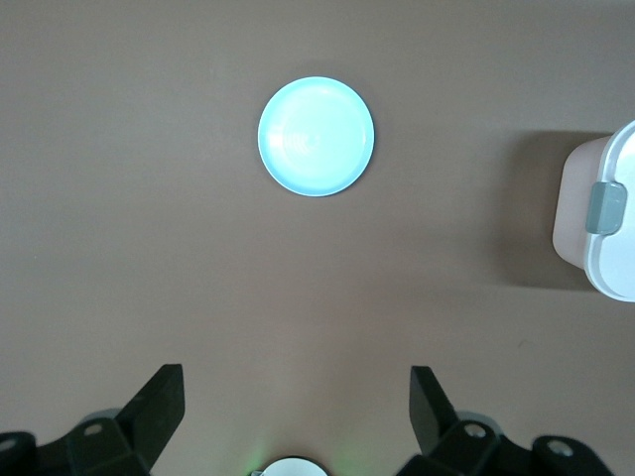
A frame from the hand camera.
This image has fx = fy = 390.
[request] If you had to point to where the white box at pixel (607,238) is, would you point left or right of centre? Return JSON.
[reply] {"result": "right"}
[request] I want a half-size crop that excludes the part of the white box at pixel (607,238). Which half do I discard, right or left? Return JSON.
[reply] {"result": "right"}
